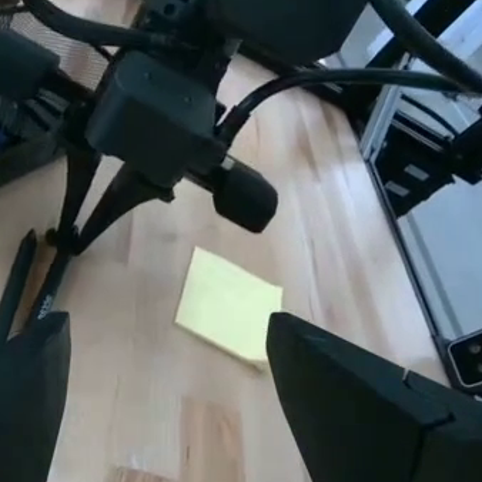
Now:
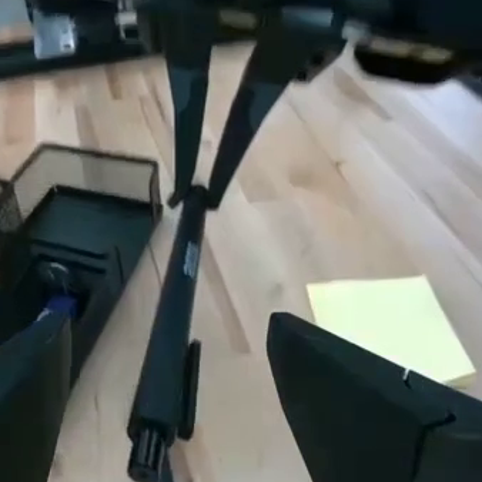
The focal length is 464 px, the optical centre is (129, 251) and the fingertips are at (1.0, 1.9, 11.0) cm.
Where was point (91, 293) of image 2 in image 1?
[24, 141]
